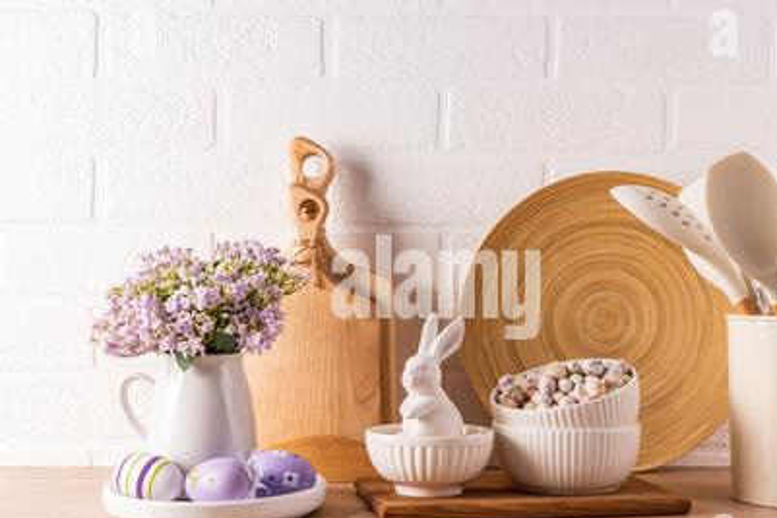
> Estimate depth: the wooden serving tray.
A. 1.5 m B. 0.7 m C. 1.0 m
A. 1.5 m
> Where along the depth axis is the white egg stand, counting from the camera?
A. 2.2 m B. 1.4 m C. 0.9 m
B. 1.4 m
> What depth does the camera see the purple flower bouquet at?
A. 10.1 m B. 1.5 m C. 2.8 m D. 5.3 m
B. 1.5 m
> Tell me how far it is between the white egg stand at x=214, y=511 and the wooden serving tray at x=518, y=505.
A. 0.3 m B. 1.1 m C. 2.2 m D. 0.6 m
A. 0.3 m
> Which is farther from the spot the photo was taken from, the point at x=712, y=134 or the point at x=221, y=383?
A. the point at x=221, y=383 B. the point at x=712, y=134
B. the point at x=712, y=134
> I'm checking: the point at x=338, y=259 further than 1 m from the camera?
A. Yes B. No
A. Yes
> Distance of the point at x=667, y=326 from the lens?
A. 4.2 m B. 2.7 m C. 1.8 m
C. 1.8 m
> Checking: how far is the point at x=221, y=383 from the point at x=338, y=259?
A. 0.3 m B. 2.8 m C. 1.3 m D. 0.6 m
A. 0.3 m
